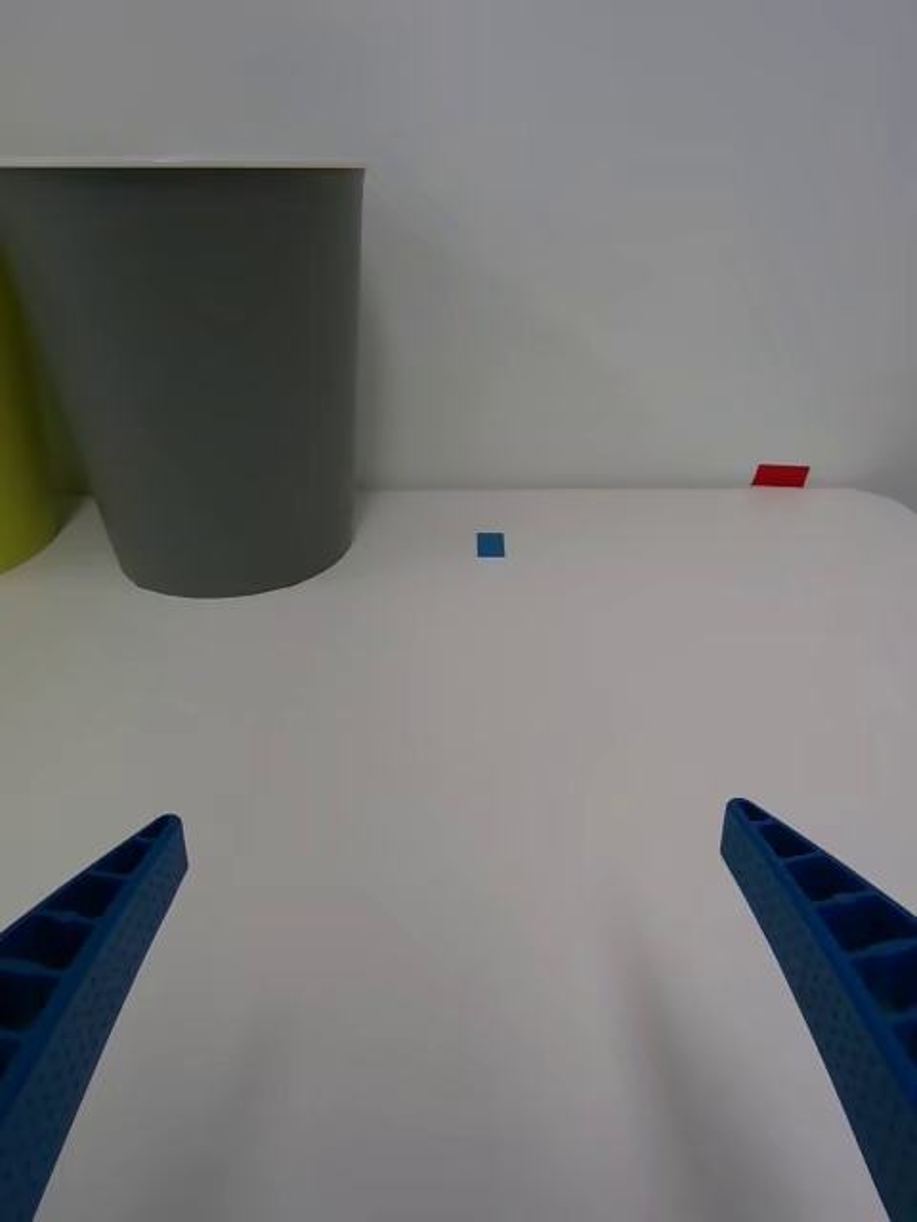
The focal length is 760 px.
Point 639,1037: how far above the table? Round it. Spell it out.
Zero centimetres.

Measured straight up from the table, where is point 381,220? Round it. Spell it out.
Twenty centimetres.

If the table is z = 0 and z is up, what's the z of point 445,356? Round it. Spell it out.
Ten centimetres.

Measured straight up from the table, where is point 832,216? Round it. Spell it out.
Twenty centimetres.

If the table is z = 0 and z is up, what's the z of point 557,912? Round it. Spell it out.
Zero centimetres.

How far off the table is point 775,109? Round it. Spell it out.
Twenty-six centimetres.

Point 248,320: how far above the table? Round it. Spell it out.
Sixteen centimetres.

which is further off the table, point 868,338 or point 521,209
Point 521,209.

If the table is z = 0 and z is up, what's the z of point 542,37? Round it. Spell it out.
Thirty centimetres.

